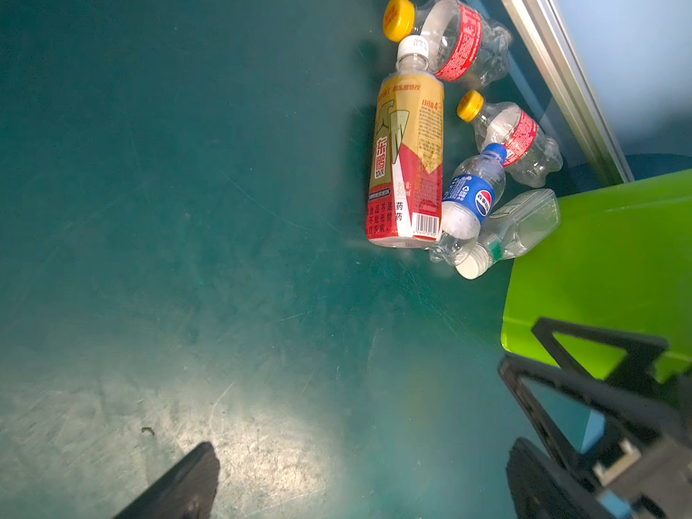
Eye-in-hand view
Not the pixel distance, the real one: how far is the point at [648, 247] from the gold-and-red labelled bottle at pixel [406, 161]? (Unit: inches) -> 11.6
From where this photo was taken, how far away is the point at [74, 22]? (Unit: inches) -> 7.9
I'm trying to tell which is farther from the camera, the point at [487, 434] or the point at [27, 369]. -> point at [487, 434]
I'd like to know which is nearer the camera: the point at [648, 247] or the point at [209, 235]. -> point at [209, 235]
